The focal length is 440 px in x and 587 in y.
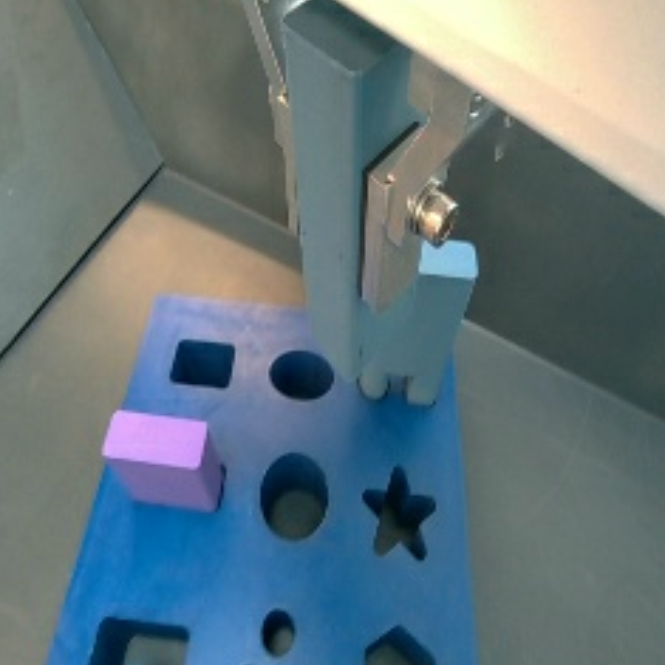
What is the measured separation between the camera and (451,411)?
0.307 meters

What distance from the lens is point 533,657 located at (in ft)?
0.940

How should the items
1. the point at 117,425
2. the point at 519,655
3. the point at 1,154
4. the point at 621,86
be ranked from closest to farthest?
the point at 621,86
the point at 117,425
the point at 519,655
the point at 1,154

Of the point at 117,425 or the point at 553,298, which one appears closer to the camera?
the point at 117,425

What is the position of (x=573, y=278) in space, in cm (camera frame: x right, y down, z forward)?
(19.1, -3.2, 35.0)

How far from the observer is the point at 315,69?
4.18 inches

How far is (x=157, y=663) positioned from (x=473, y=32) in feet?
1.002

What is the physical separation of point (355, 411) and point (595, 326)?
21.1 centimetres

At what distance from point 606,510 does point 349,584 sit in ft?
0.698

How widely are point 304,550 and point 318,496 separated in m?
0.053

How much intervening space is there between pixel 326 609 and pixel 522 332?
0.250 m

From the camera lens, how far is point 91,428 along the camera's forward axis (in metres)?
0.342

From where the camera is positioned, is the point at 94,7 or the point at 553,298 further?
the point at 94,7

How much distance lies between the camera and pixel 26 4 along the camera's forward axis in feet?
1.289

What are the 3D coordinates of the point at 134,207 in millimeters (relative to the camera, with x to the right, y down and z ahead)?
(-204, -96, 450)

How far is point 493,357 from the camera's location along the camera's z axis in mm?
389

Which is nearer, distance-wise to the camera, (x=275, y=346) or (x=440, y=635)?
(x=440, y=635)

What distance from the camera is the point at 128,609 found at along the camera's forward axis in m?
0.243

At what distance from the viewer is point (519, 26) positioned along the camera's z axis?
2.63 inches

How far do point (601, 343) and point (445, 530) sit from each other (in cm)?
19.7

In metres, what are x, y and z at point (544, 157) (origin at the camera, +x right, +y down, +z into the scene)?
(0.155, -0.097, 0.322)

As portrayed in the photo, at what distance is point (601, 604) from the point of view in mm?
303

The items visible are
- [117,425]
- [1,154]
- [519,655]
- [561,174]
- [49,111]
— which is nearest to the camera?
[117,425]
